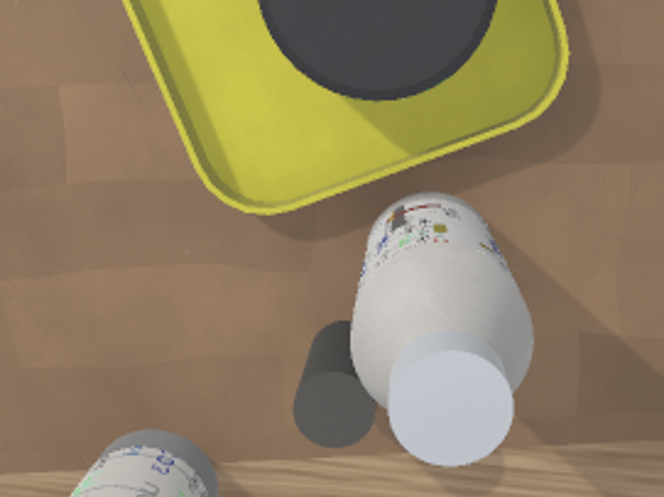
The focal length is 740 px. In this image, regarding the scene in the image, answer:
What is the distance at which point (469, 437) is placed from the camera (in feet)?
0.59

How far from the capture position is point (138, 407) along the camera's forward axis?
339 mm

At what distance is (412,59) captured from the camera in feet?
0.83

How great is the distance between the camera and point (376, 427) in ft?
1.09

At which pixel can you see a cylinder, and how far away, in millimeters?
(332, 392), 272 millimeters

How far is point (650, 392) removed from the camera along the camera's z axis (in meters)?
0.32

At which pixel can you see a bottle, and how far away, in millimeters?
(439, 329), 190 millimeters

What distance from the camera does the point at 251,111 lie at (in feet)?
0.97

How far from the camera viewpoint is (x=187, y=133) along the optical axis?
0.29 m
